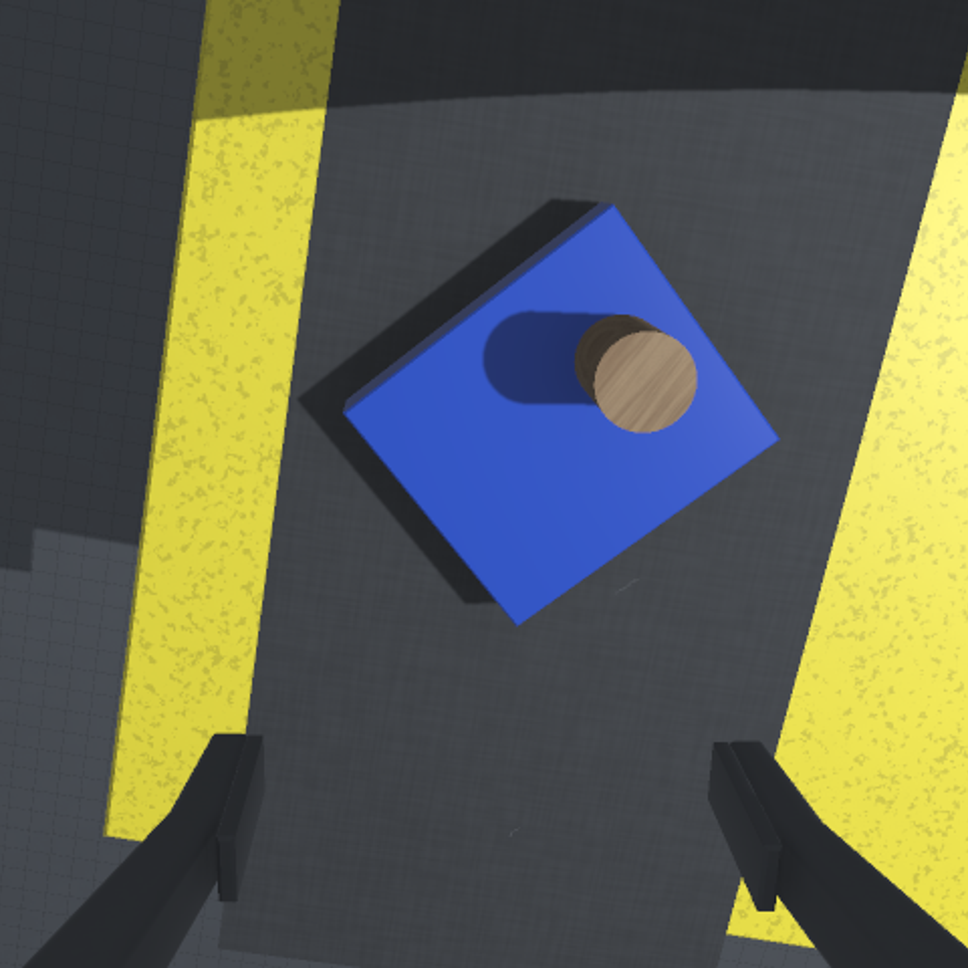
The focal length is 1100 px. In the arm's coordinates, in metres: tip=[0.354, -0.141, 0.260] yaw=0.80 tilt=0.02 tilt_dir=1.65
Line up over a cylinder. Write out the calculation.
Cylinder: at (636, 374)
Spot straight below the gripper: (440, 410)
Error right in the image ≈ 0.061 m
Error up in the image ≈ 0.022 m
Image right, in the arm's axes = (cos(yaw), sin(yaw)) = (cos(0.80), sin(0.80)) = (0.697, 0.717)
Image up, in the arm's axes = (-sin(yaw), cos(yaw)) = (-0.717, 0.697)
Move = error right × image right + error up × image up = 0.061 × (0.697, 0.717) + 0.022 × (-0.717, 0.697) = (0.027, 0.059) m
Target = tip + move = (0.354, -0.141) + (0.027, 0.059) = (0.381, -0.082) m
Length of the move = √(0.027² + 0.059²) = 0.065 m
Lined up before the move (within 0.02 m)? 0.065 ≥ 0.02, so no
